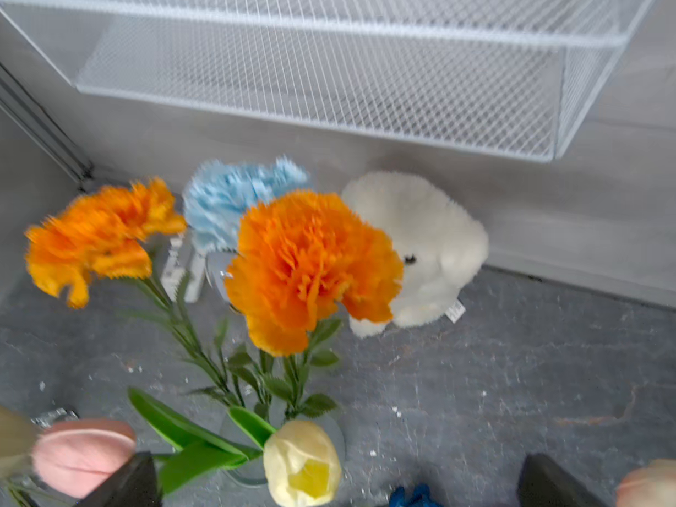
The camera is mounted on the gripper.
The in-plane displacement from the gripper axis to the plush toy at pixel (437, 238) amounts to 8 centimetres right and 4 centimetres down.
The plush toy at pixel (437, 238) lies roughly 26 centimetres from the fingertips.
